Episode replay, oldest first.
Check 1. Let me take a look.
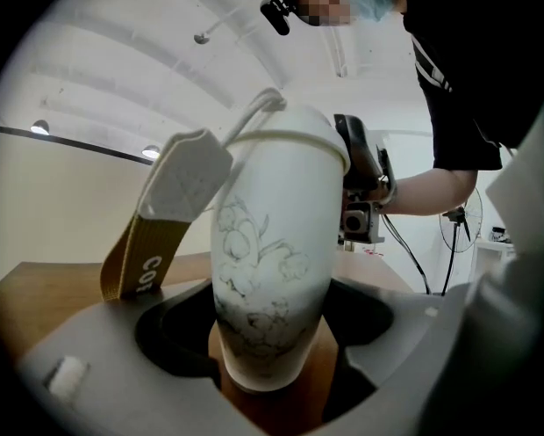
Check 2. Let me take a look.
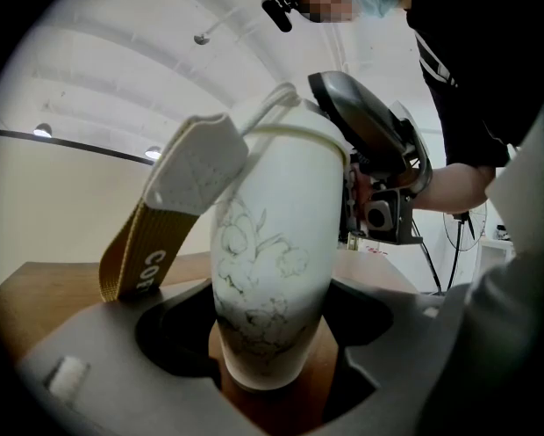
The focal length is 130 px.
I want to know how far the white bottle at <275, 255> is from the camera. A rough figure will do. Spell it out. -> Six centimetres.
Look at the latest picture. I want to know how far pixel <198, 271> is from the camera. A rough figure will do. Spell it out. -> Twenty-nine centimetres.
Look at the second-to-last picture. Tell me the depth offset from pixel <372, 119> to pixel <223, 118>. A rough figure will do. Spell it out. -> One hundred fifty centimetres.
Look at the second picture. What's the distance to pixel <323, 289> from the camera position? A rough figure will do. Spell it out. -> Seven centimetres.
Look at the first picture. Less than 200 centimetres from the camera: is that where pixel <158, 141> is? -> No.
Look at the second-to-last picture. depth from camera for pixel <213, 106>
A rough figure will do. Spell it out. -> Two hundred fifty-seven centimetres.
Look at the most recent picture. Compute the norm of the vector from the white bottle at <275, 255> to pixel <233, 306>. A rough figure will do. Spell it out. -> Four centimetres.
